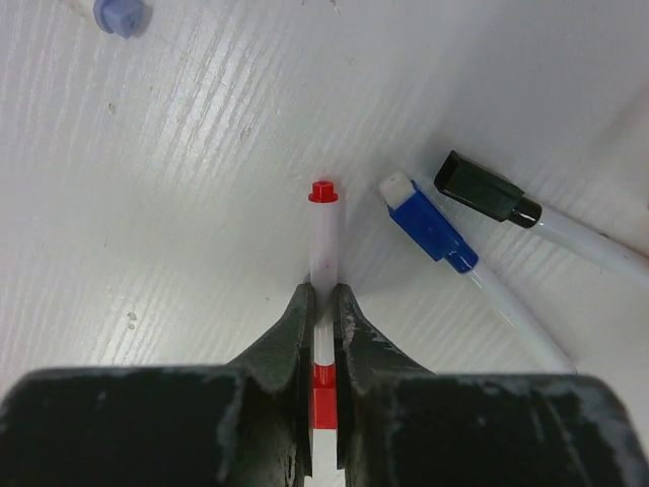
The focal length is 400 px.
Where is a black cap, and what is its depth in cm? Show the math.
Pixel: (462, 180)
Endpoints: (441, 168), (538, 220)
Span in pixels = √((538 - 441)² + (220 - 168)²) = 110 px
Actual span ≈ 3.4 cm
Distance = focal length × actual span / span in pixels = 400 × 3.4 / 110 = 12.4 cm
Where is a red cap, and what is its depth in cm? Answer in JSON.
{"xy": [322, 193], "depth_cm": 12.6}
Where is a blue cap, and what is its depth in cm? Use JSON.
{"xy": [120, 17], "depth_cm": 10.4}
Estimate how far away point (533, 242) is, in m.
0.14
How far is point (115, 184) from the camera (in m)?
0.13
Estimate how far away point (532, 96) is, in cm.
11.6
